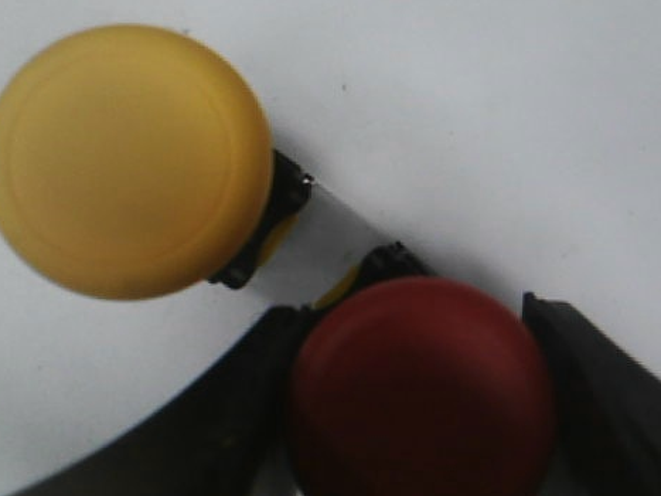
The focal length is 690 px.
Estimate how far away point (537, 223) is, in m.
0.177
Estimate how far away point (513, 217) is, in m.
0.176
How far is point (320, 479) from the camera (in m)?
0.096
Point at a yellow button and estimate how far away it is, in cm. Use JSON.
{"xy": [130, 150], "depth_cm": 9.5}
